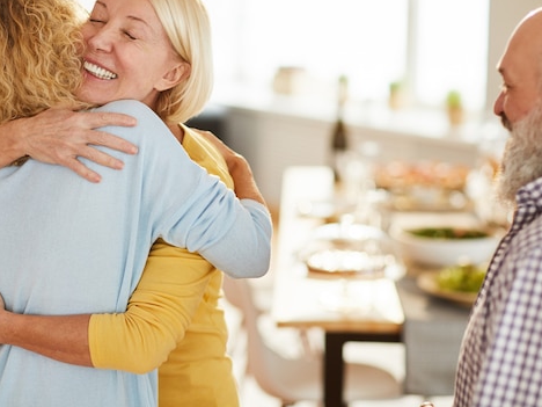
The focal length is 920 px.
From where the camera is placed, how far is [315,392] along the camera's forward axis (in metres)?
2.79

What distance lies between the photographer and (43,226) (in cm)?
135

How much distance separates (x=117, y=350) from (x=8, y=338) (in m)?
0.17

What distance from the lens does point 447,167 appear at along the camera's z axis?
4187 millimetres

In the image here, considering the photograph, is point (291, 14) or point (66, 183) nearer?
point (66, 183)

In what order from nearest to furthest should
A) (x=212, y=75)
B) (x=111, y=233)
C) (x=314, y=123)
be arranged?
(x=111, y=233) < (x=212, y=75) < (x=314, y=123)

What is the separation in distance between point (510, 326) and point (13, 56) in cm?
83

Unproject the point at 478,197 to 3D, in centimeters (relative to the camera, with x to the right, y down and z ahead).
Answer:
(78, -2, 347)

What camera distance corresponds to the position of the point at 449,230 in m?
2.98

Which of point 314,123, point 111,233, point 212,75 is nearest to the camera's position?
point 111,233

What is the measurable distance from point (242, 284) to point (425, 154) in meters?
3.32

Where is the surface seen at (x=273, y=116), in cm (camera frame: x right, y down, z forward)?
(2, -62, 659)

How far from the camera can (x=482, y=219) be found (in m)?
3.37

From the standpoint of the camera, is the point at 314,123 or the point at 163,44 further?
the point at 314,123

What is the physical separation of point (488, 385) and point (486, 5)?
5044 mm

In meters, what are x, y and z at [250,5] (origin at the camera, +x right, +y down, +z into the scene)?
(-0.16, -1.58, 7.34)

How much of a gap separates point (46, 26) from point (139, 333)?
1.63ft

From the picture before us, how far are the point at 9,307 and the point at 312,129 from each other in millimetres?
5089

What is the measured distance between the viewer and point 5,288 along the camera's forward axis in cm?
143

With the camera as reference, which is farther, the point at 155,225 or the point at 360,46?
the point at 360,46

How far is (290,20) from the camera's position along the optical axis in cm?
717

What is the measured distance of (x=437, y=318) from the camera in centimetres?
238

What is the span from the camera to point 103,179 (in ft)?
4.45
